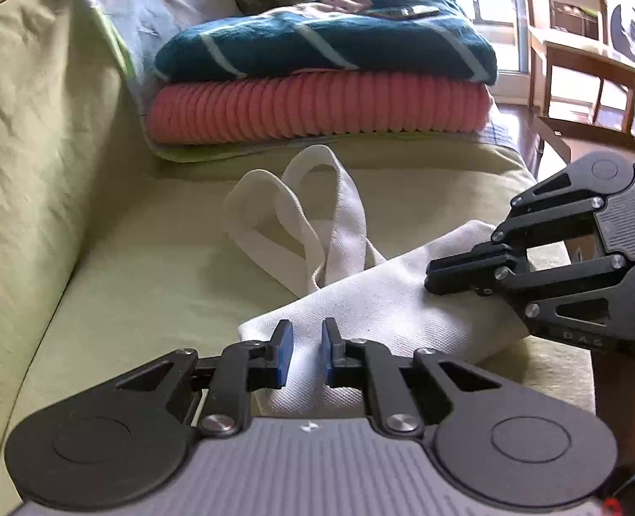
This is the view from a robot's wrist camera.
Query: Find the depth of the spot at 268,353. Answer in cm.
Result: The distance between the lens and the spot at 268,353 is 10.5 cm.
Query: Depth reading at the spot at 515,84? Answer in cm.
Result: The distance between the lens and the spot at 515,84 is 103.6 cm.
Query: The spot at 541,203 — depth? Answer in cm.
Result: Along the camera's viewing axis, the spot at 541,203 is 15.2 cm out.
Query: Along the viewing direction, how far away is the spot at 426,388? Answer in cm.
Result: The range from the camera to the spot at 426,388 is 7.9 cm.
